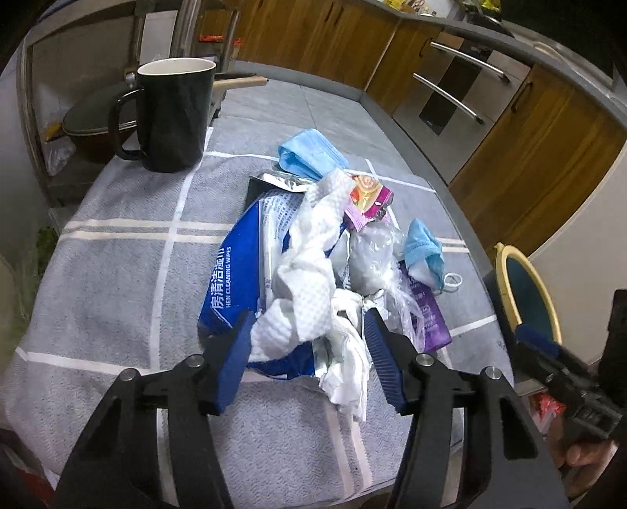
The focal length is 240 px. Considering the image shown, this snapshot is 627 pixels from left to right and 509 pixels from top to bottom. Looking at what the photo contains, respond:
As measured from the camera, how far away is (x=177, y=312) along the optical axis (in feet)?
0.484

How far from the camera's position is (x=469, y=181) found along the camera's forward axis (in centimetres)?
68.1

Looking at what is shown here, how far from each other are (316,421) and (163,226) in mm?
196

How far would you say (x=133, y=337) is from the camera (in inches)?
4.87

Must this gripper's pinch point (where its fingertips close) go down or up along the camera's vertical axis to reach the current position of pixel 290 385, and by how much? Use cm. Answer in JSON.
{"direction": "down", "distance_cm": 5.2}

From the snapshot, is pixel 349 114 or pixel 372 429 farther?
pixel 349 114

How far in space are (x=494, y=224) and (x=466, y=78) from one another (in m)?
0.614

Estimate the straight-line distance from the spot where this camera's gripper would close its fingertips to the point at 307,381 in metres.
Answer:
0.055

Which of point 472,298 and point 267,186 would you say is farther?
point 472,298

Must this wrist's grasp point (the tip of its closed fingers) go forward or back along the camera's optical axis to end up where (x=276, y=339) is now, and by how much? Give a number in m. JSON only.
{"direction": "back", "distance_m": 0.022}

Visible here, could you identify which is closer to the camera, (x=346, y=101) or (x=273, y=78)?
(x=273, y=78)

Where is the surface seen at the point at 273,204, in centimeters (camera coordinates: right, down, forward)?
(-2.9, -4.0, 17.9)

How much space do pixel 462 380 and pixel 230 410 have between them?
0.131 m

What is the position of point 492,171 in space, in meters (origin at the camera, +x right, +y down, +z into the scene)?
(0.590, -0.279, 0.582)

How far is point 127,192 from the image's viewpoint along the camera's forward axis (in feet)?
0.603

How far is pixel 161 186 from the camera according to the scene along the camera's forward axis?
202 millimetres

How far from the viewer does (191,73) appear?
0.461 feet

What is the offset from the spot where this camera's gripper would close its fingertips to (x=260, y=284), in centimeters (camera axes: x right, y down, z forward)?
(-3.2, -1.8, 1.9)

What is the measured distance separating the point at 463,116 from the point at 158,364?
1065 mm

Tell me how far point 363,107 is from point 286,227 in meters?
1.644

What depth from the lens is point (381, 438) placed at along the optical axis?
0.446 feet

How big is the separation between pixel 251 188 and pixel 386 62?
156.8 centimetres

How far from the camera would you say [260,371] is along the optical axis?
0.123 m

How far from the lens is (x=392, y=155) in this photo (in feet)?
3.370

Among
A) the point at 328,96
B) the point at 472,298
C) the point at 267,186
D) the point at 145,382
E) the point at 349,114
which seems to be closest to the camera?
the point at 145,382

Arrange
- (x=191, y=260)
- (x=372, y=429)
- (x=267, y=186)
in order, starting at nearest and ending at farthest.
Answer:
(x=372, y=429)
(x=191, y=260)
(x=267, y=186)

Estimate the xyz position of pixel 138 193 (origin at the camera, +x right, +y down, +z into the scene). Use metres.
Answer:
(-0.171, -0.063, 0.187)
